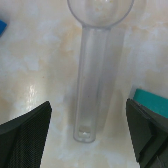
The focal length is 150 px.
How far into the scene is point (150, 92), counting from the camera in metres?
Looks like 0.165 m.
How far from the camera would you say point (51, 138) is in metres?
Roughly 0.178 m.
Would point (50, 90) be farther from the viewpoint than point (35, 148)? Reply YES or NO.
YES.
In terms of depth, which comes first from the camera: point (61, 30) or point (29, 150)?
I'd say point (29, 150).
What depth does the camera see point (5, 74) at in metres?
Somewhere near 0.181 m.
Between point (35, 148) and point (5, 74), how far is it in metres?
My estimate is 0.112 m.
